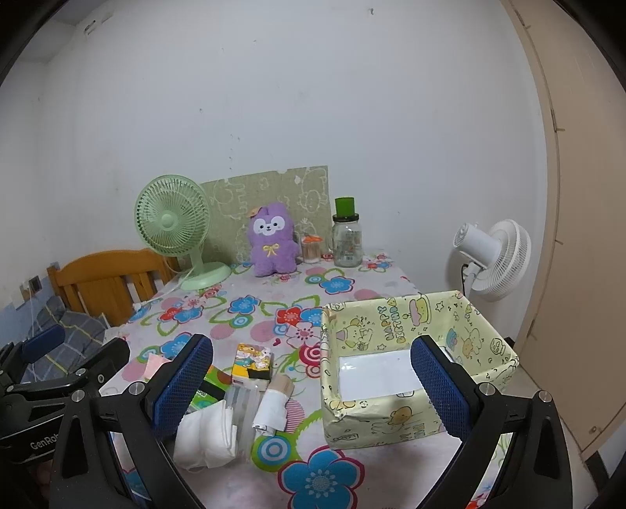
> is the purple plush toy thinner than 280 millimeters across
yes
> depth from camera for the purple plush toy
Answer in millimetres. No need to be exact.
664
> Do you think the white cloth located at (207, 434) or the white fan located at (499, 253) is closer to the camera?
white cloth
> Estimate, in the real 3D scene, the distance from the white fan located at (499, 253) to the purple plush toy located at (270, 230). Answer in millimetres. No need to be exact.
716
